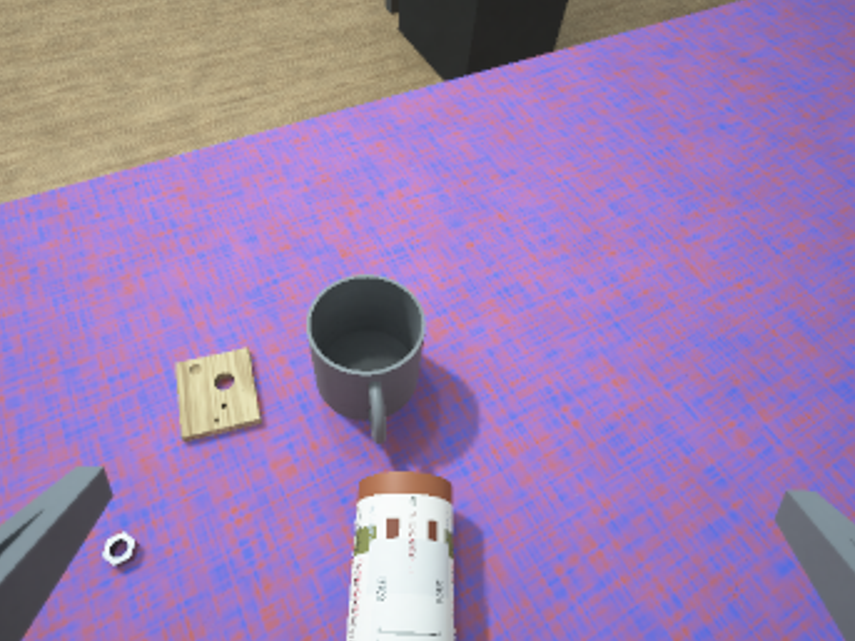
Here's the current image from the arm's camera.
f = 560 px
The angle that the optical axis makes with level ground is 57 degrees.
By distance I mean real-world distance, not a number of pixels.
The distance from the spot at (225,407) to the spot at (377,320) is 149 mm.
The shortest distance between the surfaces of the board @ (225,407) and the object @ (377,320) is 51 mm.
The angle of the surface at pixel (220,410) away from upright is 90 degrees.
